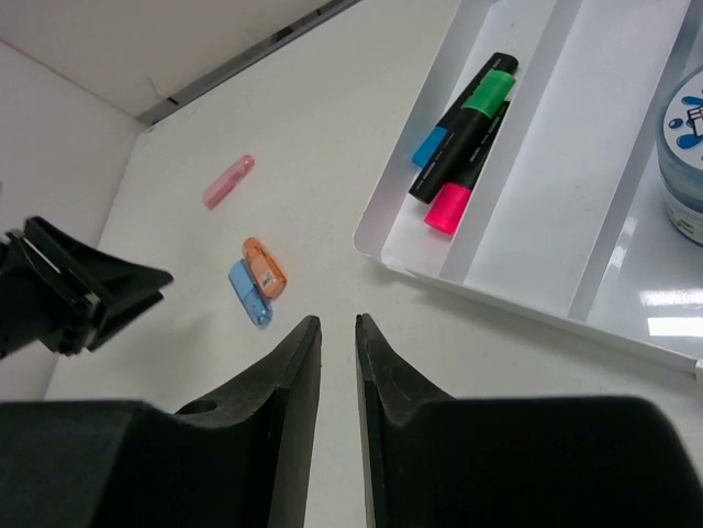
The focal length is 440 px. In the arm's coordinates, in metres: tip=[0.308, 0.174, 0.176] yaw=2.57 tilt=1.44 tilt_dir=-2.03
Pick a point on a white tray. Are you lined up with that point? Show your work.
White tray: pixel (549, 165)
Going straight down, the gripper lands at: (504, 402)
Gap right in the image: about 0.061 m
Gap up in the image: about 0.144 m
Image right, in the arm's axes = (cos(yaw), sin(yaw)) = (cos(2.57), sin(2.57)) = (-0.841, 0.541)
Image up, in the arm's axes = (-sin(yaw), cos(yaw)) = (-0.541, -0.841)
Move = gap right * image right + gap up * image up = 0.061 * (-0.841, 0.541) + 0.144 * (-0.541, -0.841) = (-0.129, -0.088) m
Target = tip + move = (0.308, 0.174) + (-0.129, -0.088) = (0.179, 0.086) m
Length of the move = sqrt((-0.129)^2 + (-0.088)^2) = 0.156 m
Lined up (within 0.02 m)? 0.156 >= 0.02, so no
